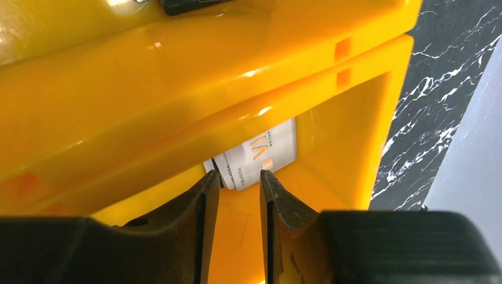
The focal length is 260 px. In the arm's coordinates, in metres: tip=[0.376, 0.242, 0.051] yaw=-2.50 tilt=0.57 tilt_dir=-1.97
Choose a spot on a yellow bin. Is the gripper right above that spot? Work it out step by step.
Yellow bin: pixel (177, 71)
Where the gripper would land: (225, 159)
Error right in the image ≈ -0.034 m
Error up in the image ≈ 0.075 m
Image right, in the arm's axes = (cos(yaw), sin(yaw)) = (cos(-2.50), sin(-2.50)) = (-0.801, -0.598)
Image up, in the arm's axes = (-sin(yaw), cos(yaw)) = (0.598, -0.801)
Move = error right × image right + error up × image up = -0.034 × (-0.801, -0.598) + 0.075 × (0.598, -0.801) = (0.072, -0.040) m
Goal = tip + move = (0.376, 0.242) + (0.072, -0.040) = (0.448, 0.202) m
Distance to move = √(0.072² + (-0.040)²) = 0.082 m
Lined up (within 0.02 m)? 0.082 ≥ 0.02, so no
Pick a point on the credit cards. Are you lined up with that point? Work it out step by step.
Credit cards: pixel (260, 151)
Where the gripper would land: (225, 159)
Error right in the image ≈ 0.026 m
Error up in the image ≈ -0.003 m
Image right, in the arm's axes = (cos(yaw), sin(yaw)) = (cos(-2.50), sin(-2.50)) = (-0.801, -0.598)
Image up, in the arm's axes = (-sin(yaw), cos(yaw)) = (0.598, -0.801)
Move = error right × image right + error up × image up = 0.026 × (-0.801, -0.598) + (-0.003) × (0.598, -0.801) = (-0.023, -0.013) m
Goal = tip + move = (0.376, 0.242) + (-0.023, -0.013) = (0.353, 0.229) m
Distance to move = √((-0.023)² + (-0.013)²) = 0.026 m
Lined up (within 0.02 m)? 0.026 ≥ 0.02, so no
